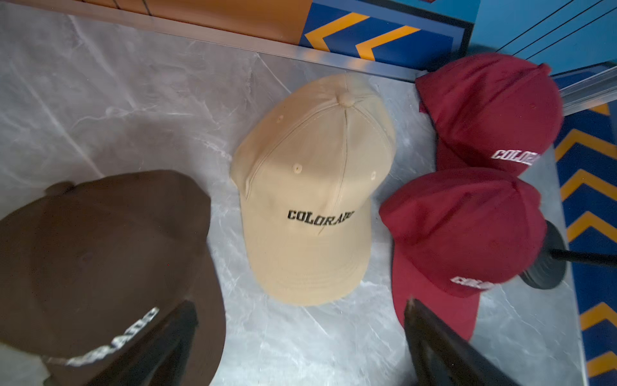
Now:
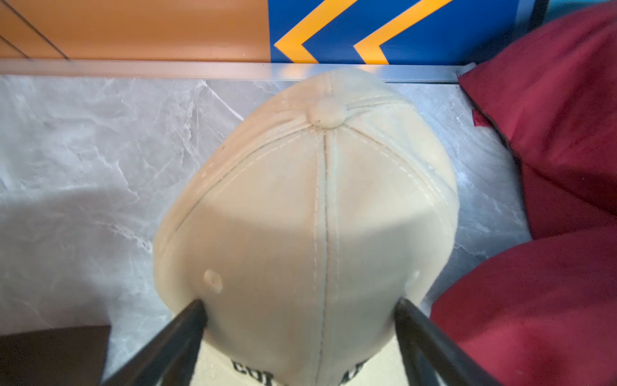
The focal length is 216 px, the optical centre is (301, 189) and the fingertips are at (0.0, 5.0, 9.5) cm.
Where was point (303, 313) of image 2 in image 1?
[333, 185]
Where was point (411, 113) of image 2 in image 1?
[380, 103]
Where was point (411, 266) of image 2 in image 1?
[372, 169]
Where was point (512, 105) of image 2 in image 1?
[438, 103]
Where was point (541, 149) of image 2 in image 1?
[448, 130]
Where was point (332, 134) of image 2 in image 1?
[348, 110]
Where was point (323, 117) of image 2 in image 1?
[345, 102]
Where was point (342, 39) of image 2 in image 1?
[349, 39]
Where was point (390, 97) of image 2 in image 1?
[372, 93]
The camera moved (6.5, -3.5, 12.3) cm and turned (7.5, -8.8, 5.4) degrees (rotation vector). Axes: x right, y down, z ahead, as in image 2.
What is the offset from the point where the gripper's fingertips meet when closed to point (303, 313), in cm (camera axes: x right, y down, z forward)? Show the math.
Same point in image 1: (333, 185)
Lens distortion: small, but non-square pixels can throw off triangulation
Depth ≈ 7.7 cm
Right of the camera ≈ 0.1 cm
Down from the camera ≈ 4.2 cm
From the fingertips = (right, down, depth) - fingertips = (0.1, 4.2, 7.7) - (0.0, 5.0, 9.5) = (0.1, -0.8, -1.8) cm
Between the fingers? maybe
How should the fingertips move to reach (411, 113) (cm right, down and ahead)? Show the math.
Same point in image 1: (380, 103)
Lens distortion: small
Without the rotation = (380, 103) rotated by (-7.5, 8.8, -5.4) degrees = (408, 121)
Disparity in y = 121 - 113 = 8 px, too small to triangulate
Depth ≈ 10.8 cm
Right of the camera ≈ 5.5 cm
Down from the camera ≈ -3.6 cm
From the fingertips = (right, down, depth) - fingertips = (5.5, -3.6, 10.8) - (0.0, 5.0, 9.5) = (5.5, -8.6, 1.3) cm
Between the fingers? no
